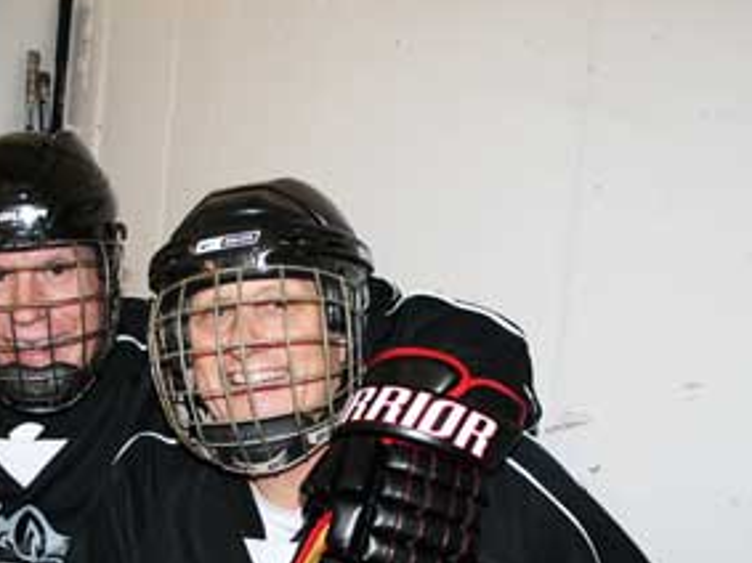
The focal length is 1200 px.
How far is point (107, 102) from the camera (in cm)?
222.9
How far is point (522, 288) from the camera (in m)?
1.53
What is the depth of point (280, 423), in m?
1.11
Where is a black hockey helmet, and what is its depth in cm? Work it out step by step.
Position in the image: (224, 266)
Endpoints: (237, 471), (277, 179)
Size in pixels = √((277 − 237)² + (471 − 179)²) = 295 px
Real size ≈ 28.0 cm
Depth = focal length × real size ÷ size in pixels = 1200 × 28.0 ÷ 295 = 113.9 cm
